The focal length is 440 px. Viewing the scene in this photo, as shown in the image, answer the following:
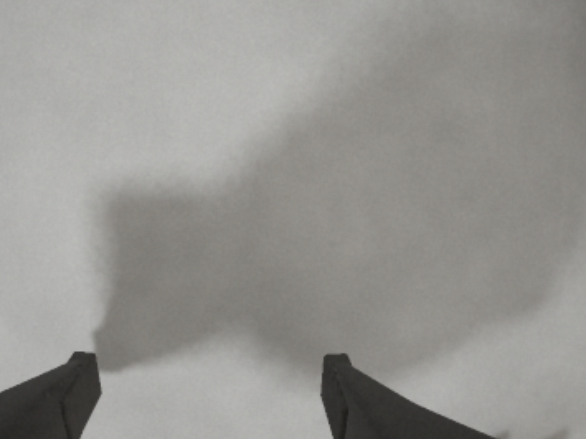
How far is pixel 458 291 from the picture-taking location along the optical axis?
0.452ft

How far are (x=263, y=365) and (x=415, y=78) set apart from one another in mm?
98

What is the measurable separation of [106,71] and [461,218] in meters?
0.113

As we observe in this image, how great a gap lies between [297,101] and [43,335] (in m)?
0.105

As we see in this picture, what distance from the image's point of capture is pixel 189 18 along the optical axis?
10.7 centimetres

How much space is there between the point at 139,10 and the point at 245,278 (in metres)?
0.081

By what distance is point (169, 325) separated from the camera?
0.410 ft

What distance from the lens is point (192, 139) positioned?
0.375 ft

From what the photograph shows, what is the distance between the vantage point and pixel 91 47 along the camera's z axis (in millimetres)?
104

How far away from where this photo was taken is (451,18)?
11.8 centimetres

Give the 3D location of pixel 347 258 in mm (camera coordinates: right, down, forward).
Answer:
(16, 11, 129)

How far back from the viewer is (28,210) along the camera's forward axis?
0.111 meters

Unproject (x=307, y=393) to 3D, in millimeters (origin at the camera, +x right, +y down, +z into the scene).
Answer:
(6, 57, 138)

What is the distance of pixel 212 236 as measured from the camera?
121 millimetres

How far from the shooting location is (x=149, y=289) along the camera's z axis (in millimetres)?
122

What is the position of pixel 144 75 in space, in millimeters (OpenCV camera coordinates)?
(-39, -39, 108)
